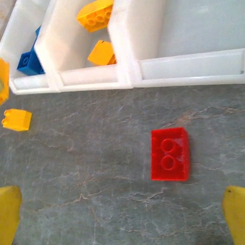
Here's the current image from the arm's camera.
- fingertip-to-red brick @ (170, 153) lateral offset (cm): 4.5 right
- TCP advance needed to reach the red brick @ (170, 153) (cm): 8.4
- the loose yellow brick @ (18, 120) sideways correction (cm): 17.5 left
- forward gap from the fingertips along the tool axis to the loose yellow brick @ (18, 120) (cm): 23.3
